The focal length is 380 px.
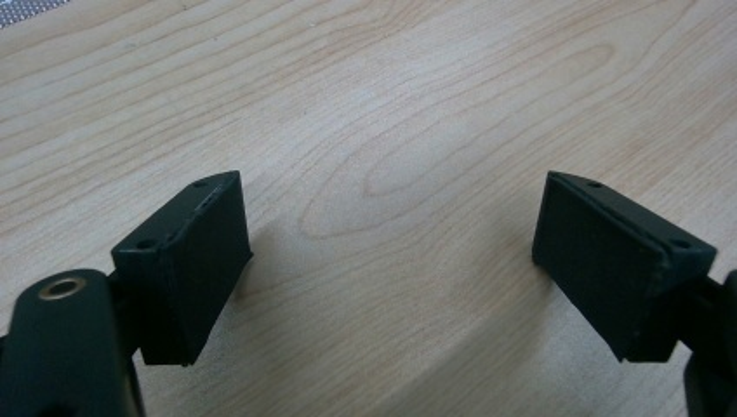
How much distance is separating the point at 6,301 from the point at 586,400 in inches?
5.83

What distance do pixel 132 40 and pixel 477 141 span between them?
0.126 metres

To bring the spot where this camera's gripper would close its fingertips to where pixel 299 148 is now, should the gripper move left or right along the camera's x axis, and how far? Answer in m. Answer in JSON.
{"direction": "left", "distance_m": 0.026}

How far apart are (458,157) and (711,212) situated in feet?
0.246

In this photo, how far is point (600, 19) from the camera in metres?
0.141

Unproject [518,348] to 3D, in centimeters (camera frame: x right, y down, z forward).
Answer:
(3.7, 3.5, 9.4)

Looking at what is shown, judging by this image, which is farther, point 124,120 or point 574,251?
point 124,120

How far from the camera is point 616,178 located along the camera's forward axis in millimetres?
114

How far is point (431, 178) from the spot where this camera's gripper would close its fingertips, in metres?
0.016

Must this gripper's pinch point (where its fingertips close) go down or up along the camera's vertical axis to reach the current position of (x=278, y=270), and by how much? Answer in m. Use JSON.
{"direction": "down", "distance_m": 0.021}

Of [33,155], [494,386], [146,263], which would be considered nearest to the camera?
[146,263]

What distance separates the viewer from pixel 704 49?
13.5 centimetres

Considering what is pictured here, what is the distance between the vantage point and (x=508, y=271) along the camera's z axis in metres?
0.101

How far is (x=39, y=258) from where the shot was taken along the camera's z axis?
102mm

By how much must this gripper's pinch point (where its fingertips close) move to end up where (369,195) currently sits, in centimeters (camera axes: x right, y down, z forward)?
(-0.5, 0.1, 0.3)

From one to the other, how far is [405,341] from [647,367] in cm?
6.0

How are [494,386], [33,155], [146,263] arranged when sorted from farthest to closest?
[33,155] > [494,386] > [146,263]

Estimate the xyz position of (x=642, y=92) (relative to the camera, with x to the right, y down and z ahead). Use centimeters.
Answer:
(9.3, -3.9, 12.7)

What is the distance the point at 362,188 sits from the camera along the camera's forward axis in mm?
111

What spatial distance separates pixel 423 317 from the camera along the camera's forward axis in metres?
0.097

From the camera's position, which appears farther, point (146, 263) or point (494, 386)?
point (494, 386)

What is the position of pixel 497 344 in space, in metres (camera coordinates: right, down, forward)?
(0.032, 0.034, 0.094)

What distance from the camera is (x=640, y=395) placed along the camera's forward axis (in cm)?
9.0

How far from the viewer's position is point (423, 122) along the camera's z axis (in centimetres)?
12.1

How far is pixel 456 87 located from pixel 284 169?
0.208 ft

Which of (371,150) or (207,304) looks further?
(371,150)
